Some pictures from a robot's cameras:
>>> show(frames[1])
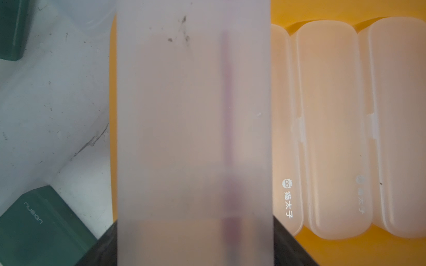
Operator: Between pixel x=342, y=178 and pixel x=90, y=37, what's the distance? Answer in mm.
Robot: 321
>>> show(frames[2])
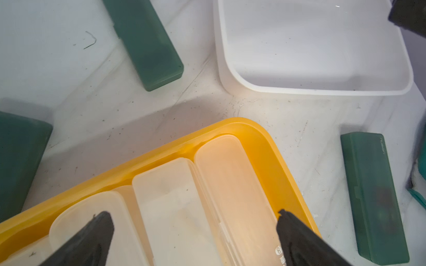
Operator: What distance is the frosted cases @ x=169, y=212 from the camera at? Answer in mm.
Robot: 200
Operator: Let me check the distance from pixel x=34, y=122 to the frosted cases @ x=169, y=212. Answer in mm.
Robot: 199
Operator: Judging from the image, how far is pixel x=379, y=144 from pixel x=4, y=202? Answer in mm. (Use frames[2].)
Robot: 564
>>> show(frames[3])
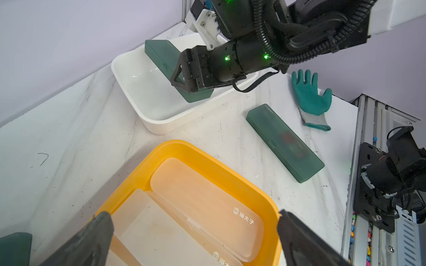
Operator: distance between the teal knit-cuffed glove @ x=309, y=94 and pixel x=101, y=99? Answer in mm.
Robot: 610
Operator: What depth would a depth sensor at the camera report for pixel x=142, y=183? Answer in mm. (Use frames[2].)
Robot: 198
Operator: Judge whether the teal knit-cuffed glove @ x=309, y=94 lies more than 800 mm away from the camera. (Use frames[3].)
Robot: no
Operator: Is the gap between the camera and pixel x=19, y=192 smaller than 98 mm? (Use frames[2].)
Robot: no
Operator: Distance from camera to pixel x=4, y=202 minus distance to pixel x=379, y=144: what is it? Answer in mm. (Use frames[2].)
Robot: -162
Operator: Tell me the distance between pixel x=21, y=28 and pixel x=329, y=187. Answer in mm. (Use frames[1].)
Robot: 374
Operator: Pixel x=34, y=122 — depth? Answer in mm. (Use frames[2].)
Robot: 200
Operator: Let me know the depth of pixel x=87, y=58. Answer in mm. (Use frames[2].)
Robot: 252
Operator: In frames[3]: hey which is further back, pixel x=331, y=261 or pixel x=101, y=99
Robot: pixel x=101, y=99
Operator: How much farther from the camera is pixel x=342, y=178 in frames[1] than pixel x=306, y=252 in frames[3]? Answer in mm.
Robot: 117
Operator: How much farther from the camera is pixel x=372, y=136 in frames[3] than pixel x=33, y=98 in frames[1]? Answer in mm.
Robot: 344
